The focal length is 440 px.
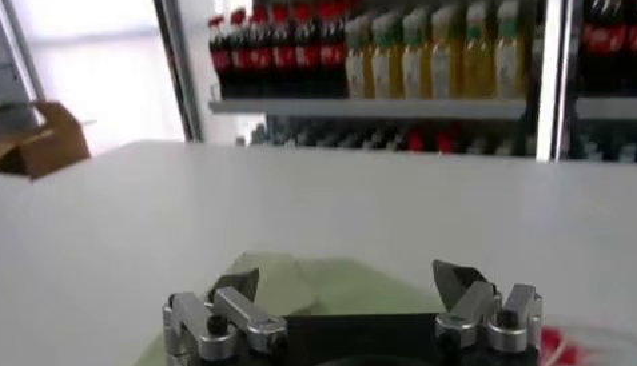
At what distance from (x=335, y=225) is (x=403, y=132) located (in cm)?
90.6

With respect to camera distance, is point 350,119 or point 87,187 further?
point 350,119

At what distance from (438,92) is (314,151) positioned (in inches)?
21.15

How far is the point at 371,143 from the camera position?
122.4 cm

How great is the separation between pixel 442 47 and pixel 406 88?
0.420 ft

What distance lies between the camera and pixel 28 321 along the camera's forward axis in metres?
0.346

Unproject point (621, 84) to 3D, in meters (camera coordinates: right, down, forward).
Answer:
(0.629, -0.203, 0.871)

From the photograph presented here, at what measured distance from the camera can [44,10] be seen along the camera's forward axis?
2.379 metres

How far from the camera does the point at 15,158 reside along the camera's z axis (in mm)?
2303

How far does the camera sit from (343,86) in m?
1.154

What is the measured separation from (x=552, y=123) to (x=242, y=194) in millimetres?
653

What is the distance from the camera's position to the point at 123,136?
2.517m

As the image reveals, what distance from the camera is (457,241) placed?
36.4 cm

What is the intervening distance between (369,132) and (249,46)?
1.417ft

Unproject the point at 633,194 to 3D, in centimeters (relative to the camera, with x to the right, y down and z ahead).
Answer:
(29.3, 1.1, 39.1)

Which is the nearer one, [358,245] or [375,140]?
[358,245]

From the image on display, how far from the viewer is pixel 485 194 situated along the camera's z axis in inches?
16.93

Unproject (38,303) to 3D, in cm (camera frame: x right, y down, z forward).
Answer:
(-22.8, 9.8, 36.5)

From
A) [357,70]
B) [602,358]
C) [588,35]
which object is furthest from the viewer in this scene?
[357,70]

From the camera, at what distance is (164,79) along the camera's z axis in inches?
87.83

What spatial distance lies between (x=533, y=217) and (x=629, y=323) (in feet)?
0.443

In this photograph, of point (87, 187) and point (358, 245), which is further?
point (87, 187)

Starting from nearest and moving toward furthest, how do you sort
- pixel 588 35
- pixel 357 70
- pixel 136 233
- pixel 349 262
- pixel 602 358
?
1. pixel 602 358
2. pixel 349 262
3. pixel 136 233
4. pixel 588 35
5. pixel 357 70
